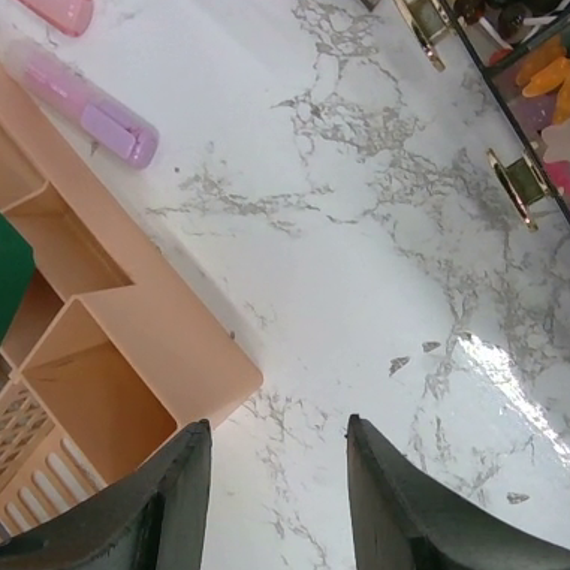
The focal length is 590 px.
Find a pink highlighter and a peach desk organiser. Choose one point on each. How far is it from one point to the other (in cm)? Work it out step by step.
Pink highlighter: at (106, 121), depth ~ 33.6 cm
Peach desk organiser: at (93, 362), depth ~ 34.6 cm
Offset across the image ~ 13.9 cm
Depth offset = 34.6 - 33.6 = 1.0 cm
Straight-line distance = sqrt(offset across the image**2 + depth offset**2) = sqrt(13.9**2 + 1.0**2) = 13.9 cm
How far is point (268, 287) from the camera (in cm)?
33.5
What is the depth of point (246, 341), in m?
0.35
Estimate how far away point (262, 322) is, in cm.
34.2
